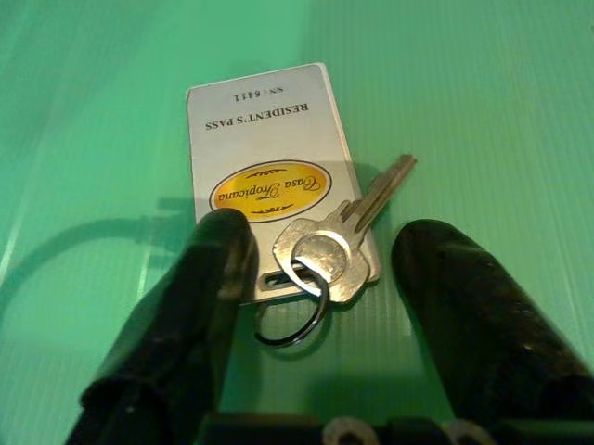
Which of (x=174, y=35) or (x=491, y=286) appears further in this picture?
(x=174, y=35)

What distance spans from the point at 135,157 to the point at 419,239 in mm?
104

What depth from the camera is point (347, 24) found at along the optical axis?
0.494ft

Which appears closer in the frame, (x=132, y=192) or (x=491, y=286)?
(x=491, y=286)

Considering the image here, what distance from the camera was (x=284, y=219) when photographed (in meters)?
0.111

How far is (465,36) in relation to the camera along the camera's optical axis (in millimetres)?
145

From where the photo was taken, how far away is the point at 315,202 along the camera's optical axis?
11.3 centimetres

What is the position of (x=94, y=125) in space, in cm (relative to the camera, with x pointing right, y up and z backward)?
(-7.9, 3.6, -14.7)

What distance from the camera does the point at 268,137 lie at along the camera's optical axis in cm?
12.4

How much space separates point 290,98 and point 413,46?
0.055 metres

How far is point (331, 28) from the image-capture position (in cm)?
15.1

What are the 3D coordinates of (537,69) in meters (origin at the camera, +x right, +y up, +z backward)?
(0.088, 0.054, -0.137)

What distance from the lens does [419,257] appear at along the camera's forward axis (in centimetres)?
9.0

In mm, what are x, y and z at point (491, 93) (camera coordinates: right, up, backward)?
(70, 45, -135)

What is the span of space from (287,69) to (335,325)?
0.091 m

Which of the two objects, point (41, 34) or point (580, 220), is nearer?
point (580, 220)

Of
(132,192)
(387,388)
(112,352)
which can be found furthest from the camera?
(132,192)

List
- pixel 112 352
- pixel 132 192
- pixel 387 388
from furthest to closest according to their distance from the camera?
pixel 132 192, pixel 387 388, pixel 112 352

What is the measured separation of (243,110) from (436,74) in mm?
72

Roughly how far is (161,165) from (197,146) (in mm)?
17

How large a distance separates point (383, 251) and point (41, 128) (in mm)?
141

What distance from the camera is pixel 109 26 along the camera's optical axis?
16.8cm

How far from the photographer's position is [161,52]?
0.158 meters
